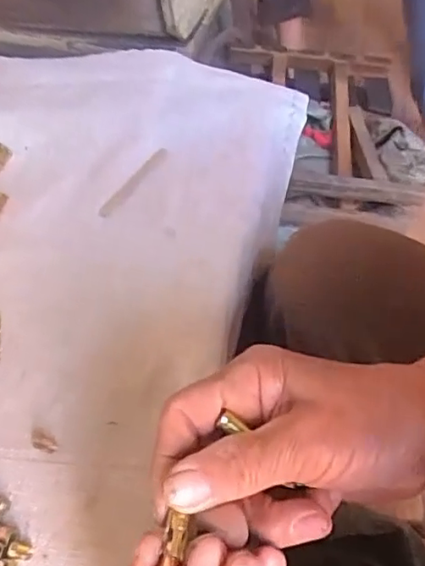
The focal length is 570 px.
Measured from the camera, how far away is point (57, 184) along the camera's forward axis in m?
0.505

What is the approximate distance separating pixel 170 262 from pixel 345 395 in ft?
0.725

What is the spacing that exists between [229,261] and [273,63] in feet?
2.346

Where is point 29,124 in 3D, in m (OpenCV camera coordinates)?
(-0.182, -0.157, 0.559)

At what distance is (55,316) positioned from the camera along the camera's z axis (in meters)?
0.419

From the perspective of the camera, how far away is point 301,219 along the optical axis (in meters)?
0.842

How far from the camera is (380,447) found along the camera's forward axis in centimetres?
22.8

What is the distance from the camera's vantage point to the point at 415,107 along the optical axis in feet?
4.068

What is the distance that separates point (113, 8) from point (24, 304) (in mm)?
611

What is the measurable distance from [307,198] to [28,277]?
497 mm

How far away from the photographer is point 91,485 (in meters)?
0.336

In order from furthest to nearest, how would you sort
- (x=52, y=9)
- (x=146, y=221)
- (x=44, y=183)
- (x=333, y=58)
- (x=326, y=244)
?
(x=333, y=58), (x=52, y=9), (x=44, y=183), (x=146, y=221), (x=326, y=244)

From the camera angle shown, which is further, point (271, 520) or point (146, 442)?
point (146, 442)

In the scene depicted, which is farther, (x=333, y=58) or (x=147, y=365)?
(x=333, y=58)

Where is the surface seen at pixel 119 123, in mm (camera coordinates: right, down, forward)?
(-89, -152, 538)

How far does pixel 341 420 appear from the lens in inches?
8.95

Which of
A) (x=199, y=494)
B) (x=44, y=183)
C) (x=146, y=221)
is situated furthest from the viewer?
(x=44, y=183)

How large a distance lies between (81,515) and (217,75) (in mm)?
437

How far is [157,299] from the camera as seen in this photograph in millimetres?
410

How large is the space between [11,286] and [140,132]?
19.1 centimetres

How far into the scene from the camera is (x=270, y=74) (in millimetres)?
1046

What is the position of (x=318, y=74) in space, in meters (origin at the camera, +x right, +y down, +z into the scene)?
(0.195, -0.381, 1.024)

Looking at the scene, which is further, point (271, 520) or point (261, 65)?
point (261, 65)
